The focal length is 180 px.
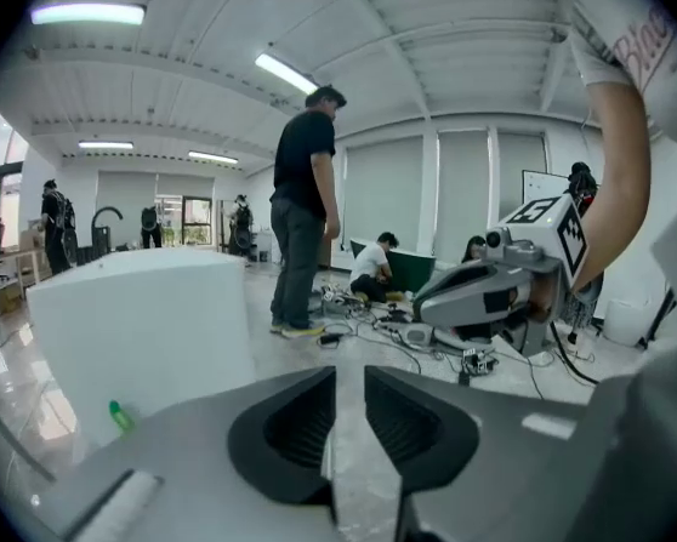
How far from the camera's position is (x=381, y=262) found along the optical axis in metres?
1.910

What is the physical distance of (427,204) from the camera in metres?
2.468

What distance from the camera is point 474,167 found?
80.79 inches

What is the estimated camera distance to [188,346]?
0.487 metres

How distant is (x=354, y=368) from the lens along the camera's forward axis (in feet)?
2.838

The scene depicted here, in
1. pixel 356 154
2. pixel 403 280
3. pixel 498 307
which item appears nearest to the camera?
pixel 498 307

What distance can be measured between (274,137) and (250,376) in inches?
173.28

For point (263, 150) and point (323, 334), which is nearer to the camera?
point (323, 334)

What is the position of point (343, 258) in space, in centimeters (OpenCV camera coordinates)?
(10.2, -23.3, 348.3)

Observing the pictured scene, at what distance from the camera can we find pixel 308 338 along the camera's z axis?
112.8cm

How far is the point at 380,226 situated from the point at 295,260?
2.423 m

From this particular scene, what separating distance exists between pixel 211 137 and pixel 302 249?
13.638 feet

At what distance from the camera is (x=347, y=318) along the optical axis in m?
1.460

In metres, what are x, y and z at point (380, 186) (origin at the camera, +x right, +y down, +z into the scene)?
(0.714, -1.498, 3.009)

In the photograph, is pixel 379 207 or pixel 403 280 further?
pixel 379 207

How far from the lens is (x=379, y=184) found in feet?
9.890

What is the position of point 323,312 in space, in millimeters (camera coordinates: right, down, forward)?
(-128, 343, 1494)

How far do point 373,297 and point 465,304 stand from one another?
1758mm

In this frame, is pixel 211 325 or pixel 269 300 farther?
pixel 269 300

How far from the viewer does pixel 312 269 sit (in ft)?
3.425

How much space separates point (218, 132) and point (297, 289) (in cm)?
415.2

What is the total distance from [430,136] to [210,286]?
3.279m

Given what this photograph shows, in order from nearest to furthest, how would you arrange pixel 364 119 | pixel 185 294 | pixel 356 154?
pixel 185 294
pixel 364 119
pixel 356 154
